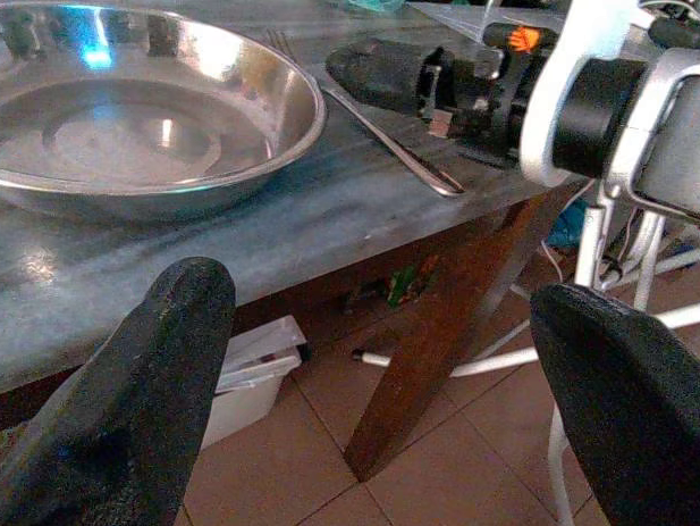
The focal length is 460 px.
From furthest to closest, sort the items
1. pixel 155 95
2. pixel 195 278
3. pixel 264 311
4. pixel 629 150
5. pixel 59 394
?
pixel 155 95 > pixel 264 311 > pixel 629 150 > pixel 195 278 > pixel 59 394

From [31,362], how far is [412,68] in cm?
16.7

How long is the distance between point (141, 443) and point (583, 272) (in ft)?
2.546

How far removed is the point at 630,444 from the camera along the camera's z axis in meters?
0.067

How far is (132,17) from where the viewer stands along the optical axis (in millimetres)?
229

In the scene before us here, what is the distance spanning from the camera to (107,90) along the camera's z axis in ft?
0.737

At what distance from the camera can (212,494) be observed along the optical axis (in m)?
0.737

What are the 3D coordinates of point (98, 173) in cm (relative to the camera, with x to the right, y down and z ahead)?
(-10.5, -3.7, 19.0)

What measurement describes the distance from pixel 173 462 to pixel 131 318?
0.93 inches

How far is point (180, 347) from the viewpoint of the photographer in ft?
0.238

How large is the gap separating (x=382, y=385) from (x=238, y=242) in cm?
50.0

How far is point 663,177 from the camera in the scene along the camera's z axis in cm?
15.4

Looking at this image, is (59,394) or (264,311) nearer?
(59,394)

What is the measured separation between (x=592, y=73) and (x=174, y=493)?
0.591 feet

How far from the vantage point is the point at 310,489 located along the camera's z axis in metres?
0.775

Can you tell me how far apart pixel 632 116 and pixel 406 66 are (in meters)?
0.086

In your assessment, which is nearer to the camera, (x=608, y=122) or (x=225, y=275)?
(x=225, y=275)

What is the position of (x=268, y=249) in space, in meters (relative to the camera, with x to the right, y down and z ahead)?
(-0.032, -0.005, 0.177)

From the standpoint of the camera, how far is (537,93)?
0.166 m

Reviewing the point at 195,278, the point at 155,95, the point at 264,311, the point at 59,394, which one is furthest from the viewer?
the point at 155,95

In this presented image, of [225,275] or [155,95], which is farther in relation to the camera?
[155,95]

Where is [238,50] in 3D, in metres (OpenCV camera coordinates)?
(-0.059, -0.112, 0.240)

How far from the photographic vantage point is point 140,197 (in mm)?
141
